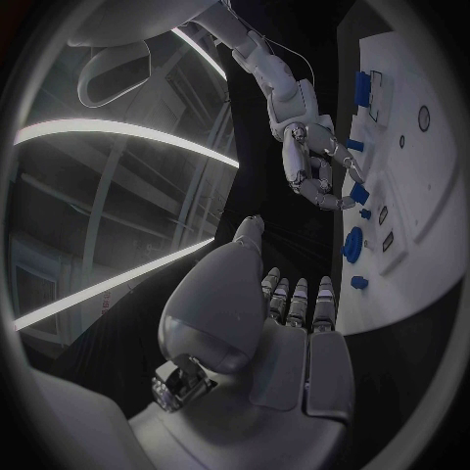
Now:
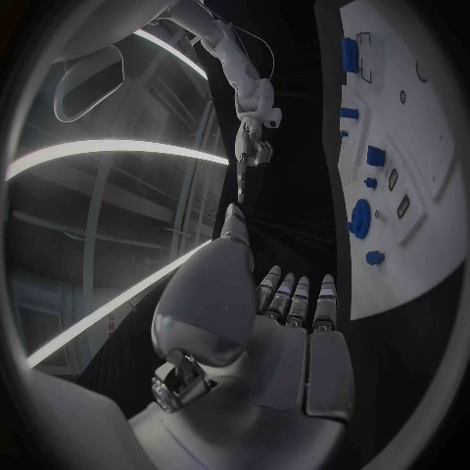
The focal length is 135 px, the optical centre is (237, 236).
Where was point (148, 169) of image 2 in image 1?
[159, 159]
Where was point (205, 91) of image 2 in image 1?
[223, 91]
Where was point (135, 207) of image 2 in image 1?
[143, 193]
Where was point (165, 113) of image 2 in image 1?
[183, 106]
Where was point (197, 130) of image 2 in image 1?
[211, 128]
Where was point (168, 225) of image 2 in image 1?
[173, 217]
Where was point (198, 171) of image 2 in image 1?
[208, 169]
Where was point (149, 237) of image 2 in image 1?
[153, 225]
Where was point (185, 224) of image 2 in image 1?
[190, 219]
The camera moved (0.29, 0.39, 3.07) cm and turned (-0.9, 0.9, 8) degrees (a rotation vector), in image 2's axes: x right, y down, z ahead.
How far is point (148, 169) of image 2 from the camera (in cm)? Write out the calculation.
Match in image 1: (159, 159)
Lens distortion: too large to triangulate
Estimated depth ≈ 186.3 cm
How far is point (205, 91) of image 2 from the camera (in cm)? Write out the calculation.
Match in image 1: (223, 91)
Lens distortion: too large to triangulate
Estimated depth ≈ 242.9 cm
